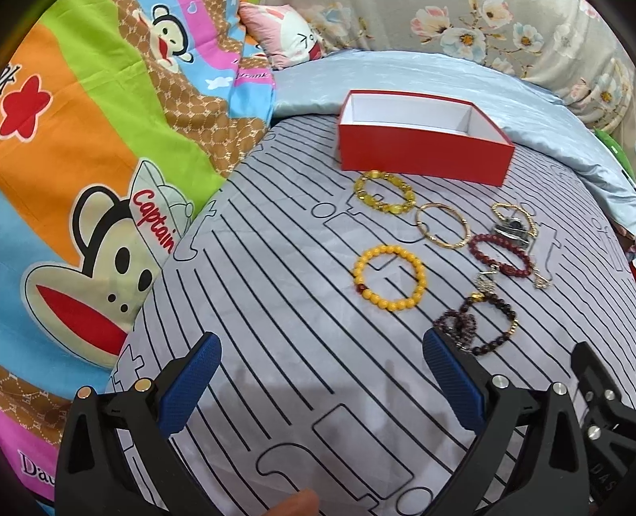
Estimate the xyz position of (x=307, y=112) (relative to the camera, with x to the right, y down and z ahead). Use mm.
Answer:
(-22, -288, 428)

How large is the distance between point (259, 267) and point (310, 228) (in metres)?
0.06

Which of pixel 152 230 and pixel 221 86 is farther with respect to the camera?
pixel 221 86

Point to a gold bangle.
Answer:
(440,224)

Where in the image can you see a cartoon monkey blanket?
(98, 158)

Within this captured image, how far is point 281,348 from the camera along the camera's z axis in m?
0.18

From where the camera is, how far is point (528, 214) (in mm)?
222

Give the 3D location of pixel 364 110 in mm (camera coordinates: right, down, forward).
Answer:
(84, -266, 384)

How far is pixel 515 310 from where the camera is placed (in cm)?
16.3

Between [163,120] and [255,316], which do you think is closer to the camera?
[255,316]

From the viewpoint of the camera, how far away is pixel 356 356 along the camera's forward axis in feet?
0.54

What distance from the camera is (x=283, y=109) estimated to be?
428 millimetres

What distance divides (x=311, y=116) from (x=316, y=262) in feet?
1.19

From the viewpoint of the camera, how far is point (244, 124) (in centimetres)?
41.5

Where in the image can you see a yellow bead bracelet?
(389,278)

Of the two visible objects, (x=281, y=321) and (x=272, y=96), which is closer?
(x=281, y=321)

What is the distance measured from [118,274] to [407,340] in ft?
0.88

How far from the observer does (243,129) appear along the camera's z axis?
414mm

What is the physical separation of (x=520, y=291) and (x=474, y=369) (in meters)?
0.17

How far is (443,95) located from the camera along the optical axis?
414mm
